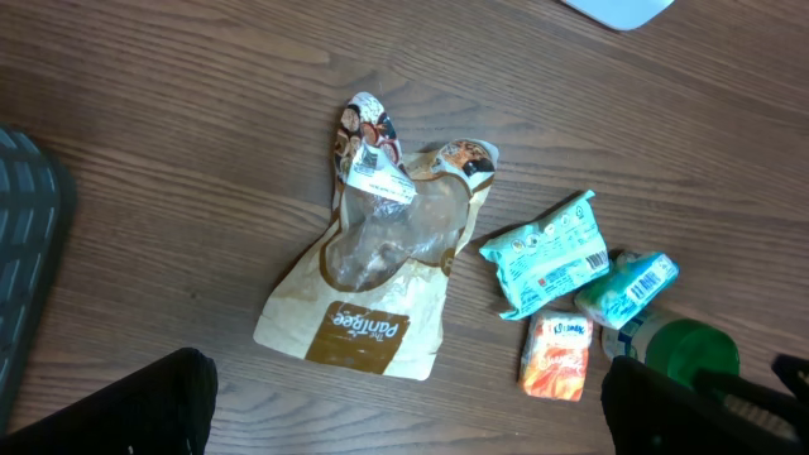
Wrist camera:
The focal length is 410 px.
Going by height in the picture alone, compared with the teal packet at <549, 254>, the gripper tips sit lower.
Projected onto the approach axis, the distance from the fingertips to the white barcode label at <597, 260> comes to 24.2 cm.
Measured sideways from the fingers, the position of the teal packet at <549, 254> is 12.3 cm to the right.
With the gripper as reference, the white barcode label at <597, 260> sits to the right.
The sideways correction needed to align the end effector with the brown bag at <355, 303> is 3.8 cm to the left.
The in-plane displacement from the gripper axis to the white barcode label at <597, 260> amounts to 16.9 cm to the right and 11.3 cm down.
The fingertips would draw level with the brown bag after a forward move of 18.5 cm.
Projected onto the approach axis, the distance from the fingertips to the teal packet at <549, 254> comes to 23.6 cm.
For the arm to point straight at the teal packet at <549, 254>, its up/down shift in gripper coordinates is 10.3 cm down.
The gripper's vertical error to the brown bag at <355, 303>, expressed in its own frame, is 11.7 cm down.
